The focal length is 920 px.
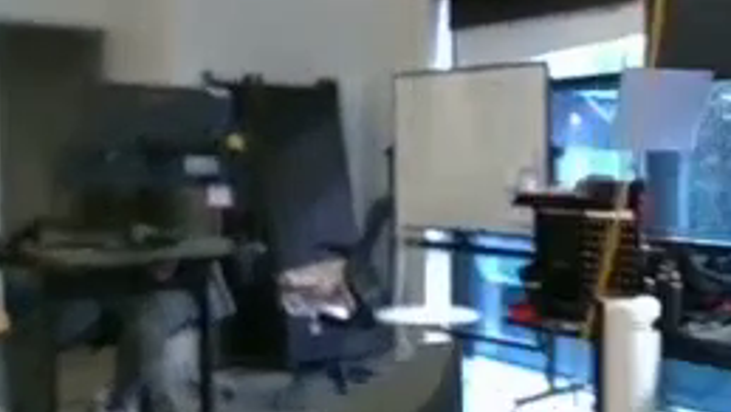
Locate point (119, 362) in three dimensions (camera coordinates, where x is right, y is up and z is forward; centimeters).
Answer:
(-82.1, -54.4, 338.7)

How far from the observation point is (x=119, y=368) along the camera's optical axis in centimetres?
339.2

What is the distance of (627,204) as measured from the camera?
2428 millimetres

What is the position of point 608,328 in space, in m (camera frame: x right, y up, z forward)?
(0.606, -0.309, 2.223)

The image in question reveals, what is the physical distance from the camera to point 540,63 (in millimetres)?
4242

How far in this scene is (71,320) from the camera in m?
3.140

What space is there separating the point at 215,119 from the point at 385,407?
9.563 feet

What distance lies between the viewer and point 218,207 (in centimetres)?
302.9

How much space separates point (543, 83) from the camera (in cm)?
420.5

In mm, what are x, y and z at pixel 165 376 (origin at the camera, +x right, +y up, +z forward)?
(-697, -618, 3501)

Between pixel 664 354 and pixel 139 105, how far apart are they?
66.37 inches

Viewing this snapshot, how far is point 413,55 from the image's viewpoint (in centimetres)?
520.0

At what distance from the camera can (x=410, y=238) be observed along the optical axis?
192.48 inches

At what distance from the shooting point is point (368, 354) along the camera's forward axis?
462.7cm
